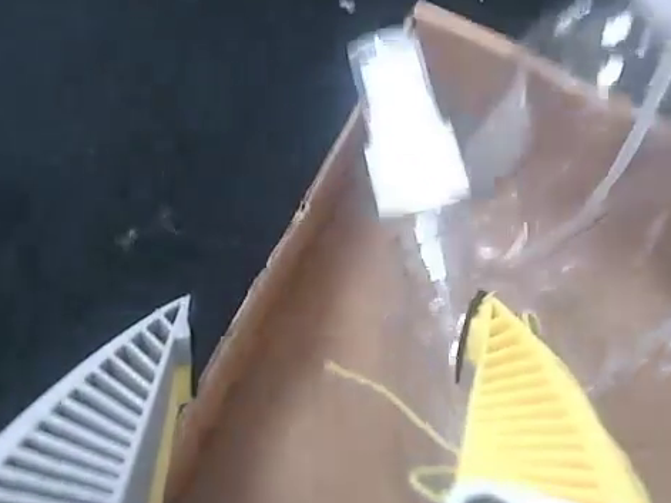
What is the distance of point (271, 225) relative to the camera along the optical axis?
20.4cm

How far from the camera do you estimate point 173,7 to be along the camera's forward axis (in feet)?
0.73

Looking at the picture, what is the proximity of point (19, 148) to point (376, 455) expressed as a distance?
5.74 inches

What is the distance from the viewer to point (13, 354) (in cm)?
18.3

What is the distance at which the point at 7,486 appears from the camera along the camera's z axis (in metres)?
0.08

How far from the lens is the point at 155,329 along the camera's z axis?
0.12 metres

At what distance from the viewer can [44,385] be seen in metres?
0.18

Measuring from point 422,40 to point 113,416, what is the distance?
13.3 centimetres

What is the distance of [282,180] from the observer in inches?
8.22

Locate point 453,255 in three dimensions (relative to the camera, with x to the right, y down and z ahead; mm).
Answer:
(37, 1, 207)

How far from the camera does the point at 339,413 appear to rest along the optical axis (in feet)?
0.62

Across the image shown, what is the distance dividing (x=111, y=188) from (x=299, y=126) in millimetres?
65

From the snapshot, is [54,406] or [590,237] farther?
[590,237]

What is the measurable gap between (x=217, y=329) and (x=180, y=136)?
0.217 ft

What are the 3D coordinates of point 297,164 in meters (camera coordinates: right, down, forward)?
(-0.013, -0.029, 0.211)

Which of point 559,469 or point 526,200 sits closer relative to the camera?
point 559,469

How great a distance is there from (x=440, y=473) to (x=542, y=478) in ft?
0.35

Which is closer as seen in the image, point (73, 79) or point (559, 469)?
point (559, 469)

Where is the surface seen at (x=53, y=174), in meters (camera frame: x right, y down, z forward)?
(-0.091, -0.025, 0.200)

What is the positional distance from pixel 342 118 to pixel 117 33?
0.279 ft

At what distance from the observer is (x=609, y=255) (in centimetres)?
21.3
